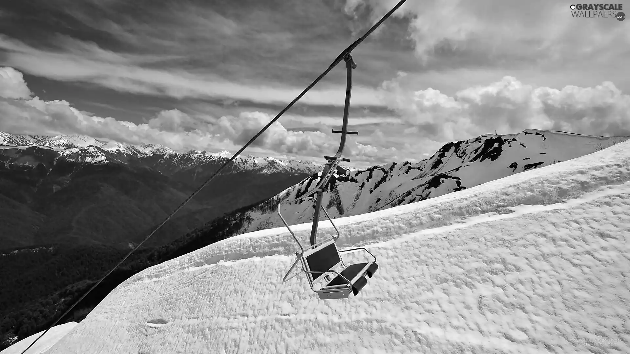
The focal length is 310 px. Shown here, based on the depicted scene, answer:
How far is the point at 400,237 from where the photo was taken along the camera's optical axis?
1050cm

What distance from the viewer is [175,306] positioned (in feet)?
40.5

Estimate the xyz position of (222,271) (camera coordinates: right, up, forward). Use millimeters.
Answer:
(-3798, -3905, 12625)

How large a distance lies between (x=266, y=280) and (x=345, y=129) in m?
7.50

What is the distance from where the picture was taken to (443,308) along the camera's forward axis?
7910 millimetres

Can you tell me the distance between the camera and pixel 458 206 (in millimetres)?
10266

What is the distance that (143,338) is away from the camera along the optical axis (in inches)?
463

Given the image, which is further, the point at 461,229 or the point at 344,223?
the point at 344,223

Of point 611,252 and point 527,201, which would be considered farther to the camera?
point 527,201

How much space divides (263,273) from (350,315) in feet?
13.4

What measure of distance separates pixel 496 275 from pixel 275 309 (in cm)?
665

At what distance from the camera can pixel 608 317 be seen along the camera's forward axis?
6.45 m

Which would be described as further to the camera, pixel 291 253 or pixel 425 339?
pixel 291 253

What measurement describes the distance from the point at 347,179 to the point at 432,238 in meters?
5.79

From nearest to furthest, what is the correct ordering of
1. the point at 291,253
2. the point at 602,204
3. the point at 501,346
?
the point at 501,346 → the point at 602,204 → the point at 291,253

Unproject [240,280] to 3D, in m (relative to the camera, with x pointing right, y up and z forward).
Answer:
(-2.88, -3.98, 11.81)

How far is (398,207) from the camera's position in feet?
41.0

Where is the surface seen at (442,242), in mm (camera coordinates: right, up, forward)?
(3898, -1992, 9391)

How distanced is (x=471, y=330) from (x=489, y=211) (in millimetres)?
3898

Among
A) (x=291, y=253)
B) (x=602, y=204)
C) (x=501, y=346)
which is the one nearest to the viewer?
(x=501, y=346)

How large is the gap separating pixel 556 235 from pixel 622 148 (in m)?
4.07

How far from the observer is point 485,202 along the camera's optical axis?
989 cm

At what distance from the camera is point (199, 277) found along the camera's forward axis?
13.1 metres
